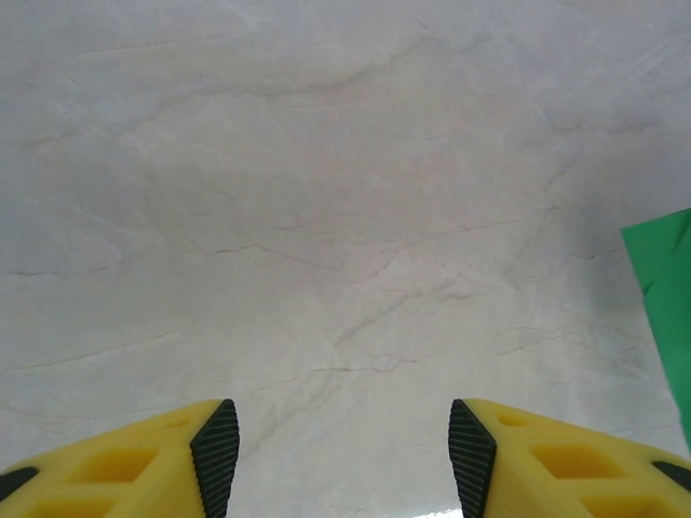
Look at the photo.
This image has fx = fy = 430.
**Which is the more distant of pixel (x=454, y=445) and pixel (x=68, y=149)?**
pixel (x=68, y=149)

**How far back from the lens is pixel (x=627, y=278)?**
14.8 inches

**How much distance lies between pixel (x=454, y=445) and pixel (x=579, y=422), point to point?**
11.6 inches

**What's the distance from my viewpoint to pixel (x=579, y=422)?**
12.8 inches

**From pixel (x=627, y=278), how far is pixel (x=410, y=248)?**
8.4 inches

**What's the depth to pixel (x=40, y=191)?**
10.0 inches

**depth from camera for pixel (x=410, y=248)**
12.6 inches

**Estimate the distance from the camera to pixel (x=410, y=213).**
12.9 inches

